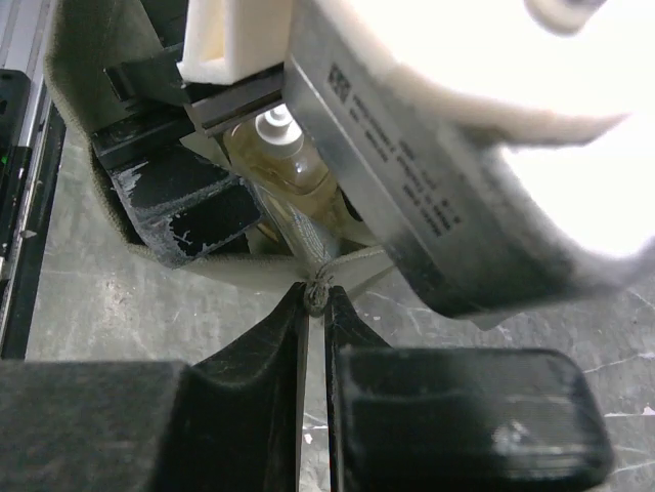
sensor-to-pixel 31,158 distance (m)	0.41
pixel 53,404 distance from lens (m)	0.03
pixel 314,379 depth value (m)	0.38
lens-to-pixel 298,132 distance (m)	0.25
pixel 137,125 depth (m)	0.12
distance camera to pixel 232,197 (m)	0.09
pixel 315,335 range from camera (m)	0.40
